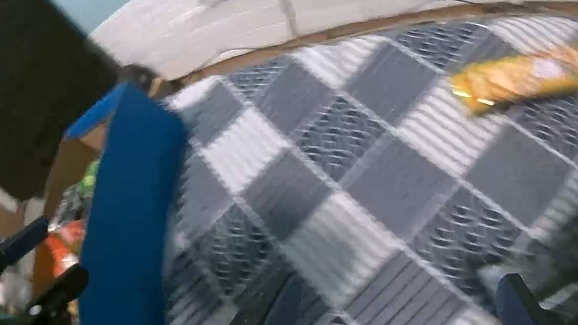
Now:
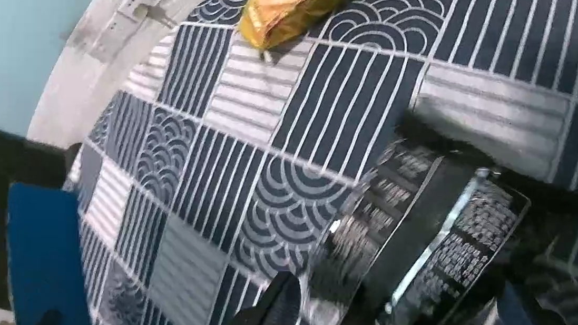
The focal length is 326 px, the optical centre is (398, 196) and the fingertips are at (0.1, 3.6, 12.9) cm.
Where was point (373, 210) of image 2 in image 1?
[540, 254]
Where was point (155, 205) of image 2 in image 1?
[317, 176]
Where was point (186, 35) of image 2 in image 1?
[393, 55]
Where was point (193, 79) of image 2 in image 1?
[388, 92]
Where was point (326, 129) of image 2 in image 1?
[508, 184]
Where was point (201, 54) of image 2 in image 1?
[403, 77]
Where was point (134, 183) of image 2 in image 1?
[290, 146]
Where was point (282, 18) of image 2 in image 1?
[502, 98]
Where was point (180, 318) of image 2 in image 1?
[321, 279]
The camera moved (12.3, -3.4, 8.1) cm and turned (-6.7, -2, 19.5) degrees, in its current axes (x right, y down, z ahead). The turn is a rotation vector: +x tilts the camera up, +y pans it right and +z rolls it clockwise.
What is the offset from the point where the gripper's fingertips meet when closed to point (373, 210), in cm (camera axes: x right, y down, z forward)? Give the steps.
Same point in image 1: (540, 254)
Lens distortion: too large to triangulate
Depth by eye ≈ 12.2 cm
Right of the camera = (x - centre x) * depth / focal length = (373 - 398) * 12.2 / 326 = -0.9 cm
Down from the camera = (y - centre y) * depth / focal length = (210 - 196) * 12.2 / 326 = 0.5 cm
From the fingertips = (right, down, depth) - fingertips = (-0.9, 0.5, 12.2) - (0.1, 3.6, 12.9) = (-1.0, -3.1, -0.7) cm
Between the fingers? no
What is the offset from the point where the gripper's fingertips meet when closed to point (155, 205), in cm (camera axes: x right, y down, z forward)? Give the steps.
Same point in image 1: (317, 176)
Lens distortion: too large to triangulate
Depth by eye ≈ 20.7 cm
Right of the camera ≈ -19.4 cm
Down from the camera ≈ 0.7 cm
From the fingertips = (right, down, depth) - fingertips = (-19.4, 0.7, 20.7) - (0.1, 3.6, 12.9) = (-19.5, -2.9, 7.8) cm
Between the fingers? no
